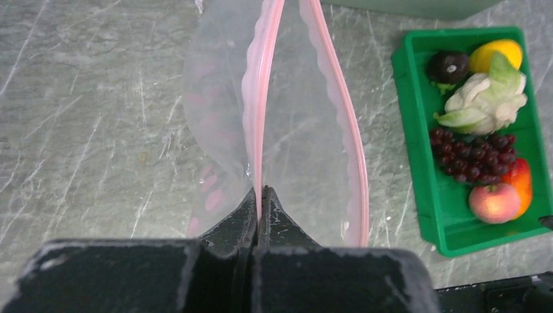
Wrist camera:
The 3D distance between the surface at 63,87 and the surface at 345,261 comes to 19.5 inches.
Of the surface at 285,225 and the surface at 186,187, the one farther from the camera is the surface at 186,187.
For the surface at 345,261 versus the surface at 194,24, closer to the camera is the surface at 345,261.
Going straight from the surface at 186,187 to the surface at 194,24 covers 10.1 inches.
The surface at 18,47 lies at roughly 15.4 inches from the camera.
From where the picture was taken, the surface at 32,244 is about 15.0 inches away.
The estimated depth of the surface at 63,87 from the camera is 15.7 inches.
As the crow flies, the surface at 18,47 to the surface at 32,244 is 10.9 inches.
